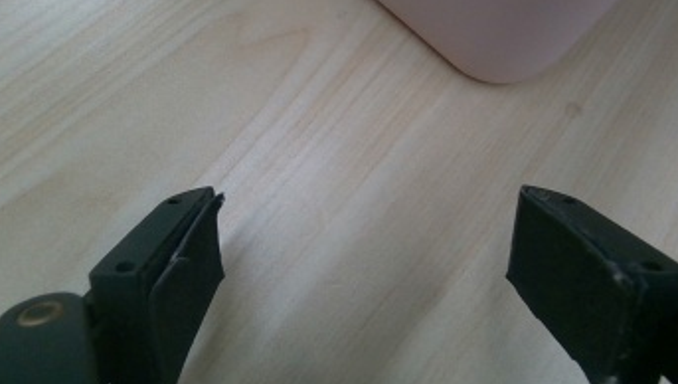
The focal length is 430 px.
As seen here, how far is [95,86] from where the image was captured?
0.130 metres

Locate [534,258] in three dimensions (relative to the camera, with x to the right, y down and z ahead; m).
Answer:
(0.041, 0.014, 0.091)

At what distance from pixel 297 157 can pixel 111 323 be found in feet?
0.244

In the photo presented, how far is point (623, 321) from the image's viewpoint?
0.224ft

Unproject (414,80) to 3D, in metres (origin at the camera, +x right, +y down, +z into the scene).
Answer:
(0.025, -0.037, 0.142)

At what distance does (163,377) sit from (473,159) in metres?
0.105

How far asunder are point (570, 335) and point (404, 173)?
0.208 ft

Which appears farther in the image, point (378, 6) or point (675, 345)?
point (378, 6)

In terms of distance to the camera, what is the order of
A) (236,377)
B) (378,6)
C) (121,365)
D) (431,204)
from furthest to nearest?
(378,6), (431,204), (236,377), (121,365)

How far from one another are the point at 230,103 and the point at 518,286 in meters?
0.097

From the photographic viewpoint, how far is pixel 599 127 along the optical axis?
146 millimetres

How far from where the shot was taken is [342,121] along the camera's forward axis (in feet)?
0.439

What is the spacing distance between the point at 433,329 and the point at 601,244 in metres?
0.055

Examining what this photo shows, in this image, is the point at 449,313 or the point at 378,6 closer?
the point at 449,313

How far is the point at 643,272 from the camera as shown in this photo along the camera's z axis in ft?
0.218

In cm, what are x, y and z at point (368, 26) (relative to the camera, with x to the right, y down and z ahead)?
(1.0, -5.7, 14.7)

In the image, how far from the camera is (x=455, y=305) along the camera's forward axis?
0.120m

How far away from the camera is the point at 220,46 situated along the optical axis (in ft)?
0.454

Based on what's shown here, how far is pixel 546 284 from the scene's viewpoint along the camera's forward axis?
87mm

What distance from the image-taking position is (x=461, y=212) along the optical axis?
0.423ft

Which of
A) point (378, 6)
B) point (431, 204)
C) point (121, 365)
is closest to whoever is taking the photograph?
point (121, 365)

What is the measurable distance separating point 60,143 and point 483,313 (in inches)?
5.14

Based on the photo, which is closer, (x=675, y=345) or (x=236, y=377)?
(x=675, y=345)
